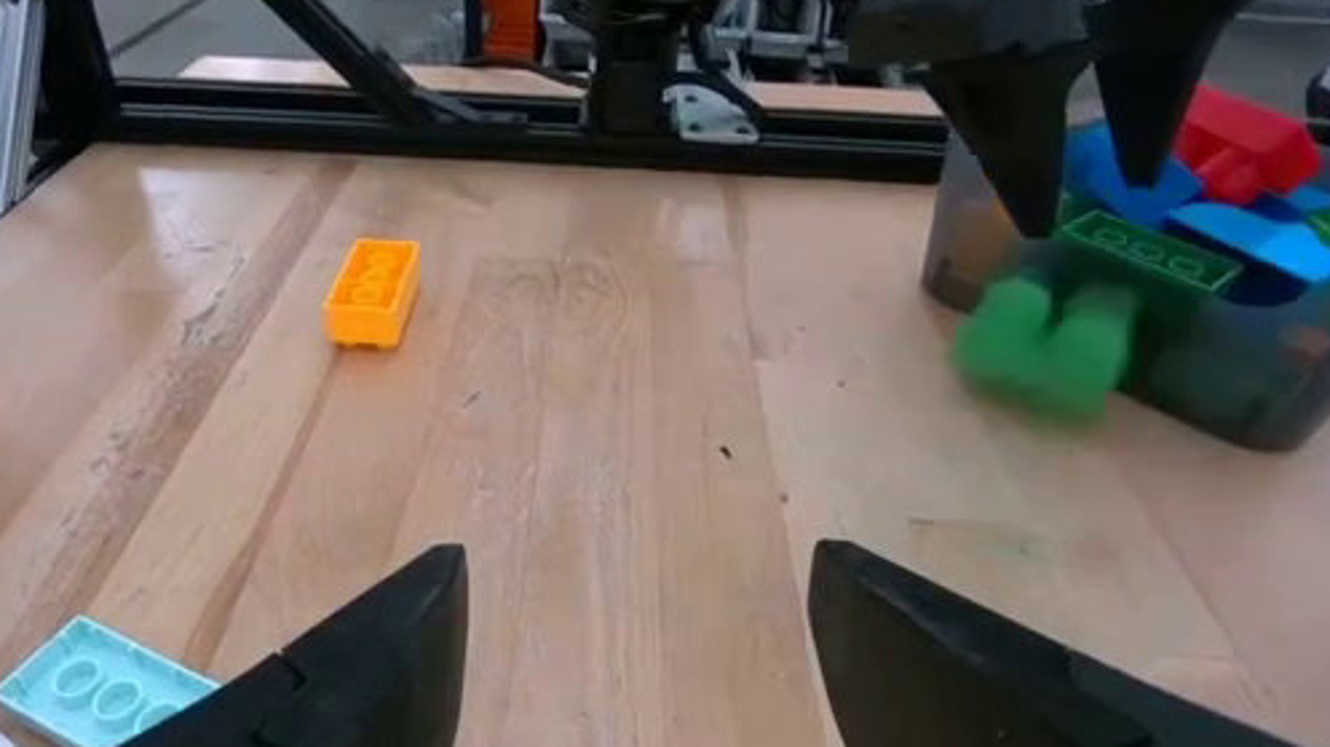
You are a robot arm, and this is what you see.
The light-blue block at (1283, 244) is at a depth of 35.2 cm.
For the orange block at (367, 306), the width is 3.8 cm.
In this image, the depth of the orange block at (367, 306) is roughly 38.5 cm.
